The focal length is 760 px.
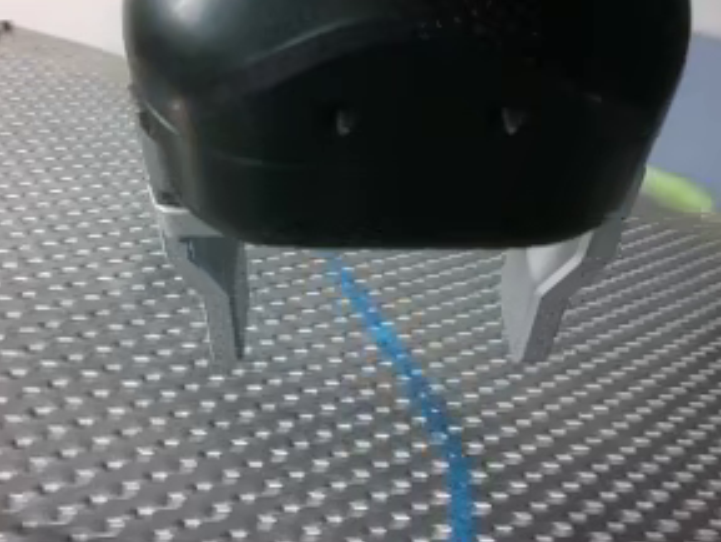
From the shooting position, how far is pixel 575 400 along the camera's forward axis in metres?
0.46

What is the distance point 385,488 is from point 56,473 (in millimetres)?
149

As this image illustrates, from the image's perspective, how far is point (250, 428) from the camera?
0.37m

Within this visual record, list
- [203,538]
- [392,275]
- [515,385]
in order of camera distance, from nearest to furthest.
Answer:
[203,538] < [515,385] < [392,275]

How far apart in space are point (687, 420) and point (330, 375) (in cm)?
22.4

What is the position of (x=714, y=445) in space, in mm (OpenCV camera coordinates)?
(208, 103, 457)

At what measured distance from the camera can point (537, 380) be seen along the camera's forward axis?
465 mm

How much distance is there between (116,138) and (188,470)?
33.5 cm

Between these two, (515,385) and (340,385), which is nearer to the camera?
(340,385)

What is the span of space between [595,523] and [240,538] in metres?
0.18

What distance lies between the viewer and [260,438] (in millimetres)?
368

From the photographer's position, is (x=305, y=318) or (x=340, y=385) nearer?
(x=340, y=385)

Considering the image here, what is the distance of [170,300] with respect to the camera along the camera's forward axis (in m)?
0.44

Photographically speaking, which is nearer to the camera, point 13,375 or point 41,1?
point 13,375

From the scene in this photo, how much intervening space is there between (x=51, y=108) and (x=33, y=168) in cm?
10.2

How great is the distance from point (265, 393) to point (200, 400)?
3.5cm

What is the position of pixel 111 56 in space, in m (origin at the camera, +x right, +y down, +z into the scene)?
(-0.239, -0.205, 0.722)

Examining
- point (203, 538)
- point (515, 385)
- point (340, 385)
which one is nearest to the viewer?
point (203, 538)

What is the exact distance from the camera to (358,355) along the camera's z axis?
1.440 ft

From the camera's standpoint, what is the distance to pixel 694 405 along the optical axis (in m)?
0.49

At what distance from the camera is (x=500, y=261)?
579 mm

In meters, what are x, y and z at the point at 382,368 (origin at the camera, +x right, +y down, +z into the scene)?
(0.013, 0.056, 0.435)

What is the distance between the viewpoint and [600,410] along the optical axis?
1.496 ft
